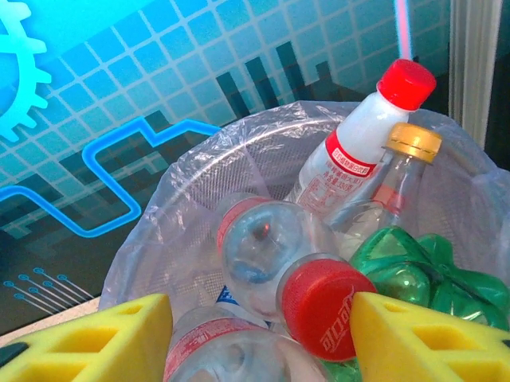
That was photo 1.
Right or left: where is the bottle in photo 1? right
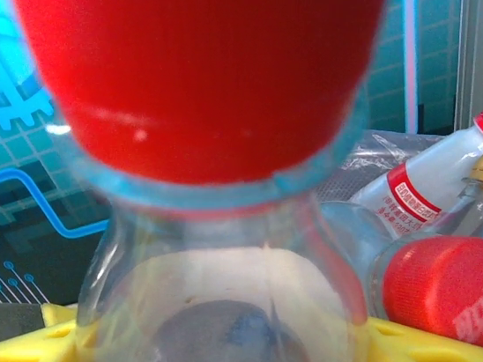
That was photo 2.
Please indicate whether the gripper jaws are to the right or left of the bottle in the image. left
